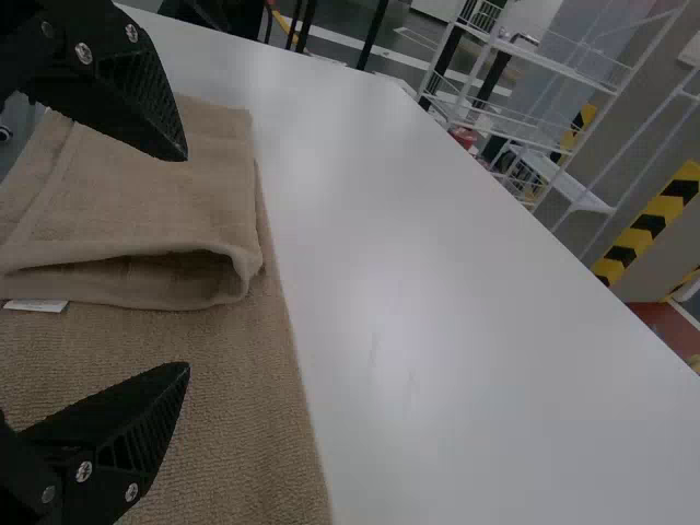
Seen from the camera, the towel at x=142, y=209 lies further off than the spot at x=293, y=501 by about 11.8cm.
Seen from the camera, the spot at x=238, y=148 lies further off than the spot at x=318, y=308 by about 9.4cm.
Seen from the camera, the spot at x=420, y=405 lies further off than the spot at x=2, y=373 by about 8.0cm.
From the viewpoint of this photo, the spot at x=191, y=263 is 29.9cm away.
